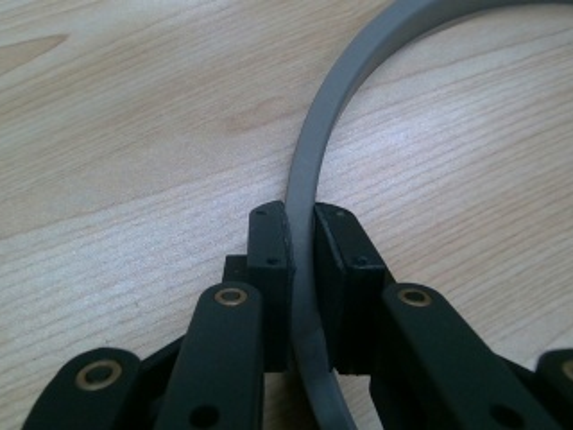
Q1. What depth would a depth sensor at the camera report for the point at (33, 206)?
A: 0.11 meters
B: 0.06 meters
A1. A

Q2. So how far away from us is the point at (530, 47) in this picture?
A: 0.10 meters
B: 0.14 meters
A2. B

Q3. When you look at this photo, can you tell me which of the two, the point at (219, 190) or the point at (337, 232), is positioned farther away from the camera that took it?
A: the point at (219, 190)
B: the point at (337, 232)
A3. A

Q4. Work out how far the point at (153, 206) is from the point at (389, 154).
A: 0.14 meters
B: 0.07 meters
A4. B

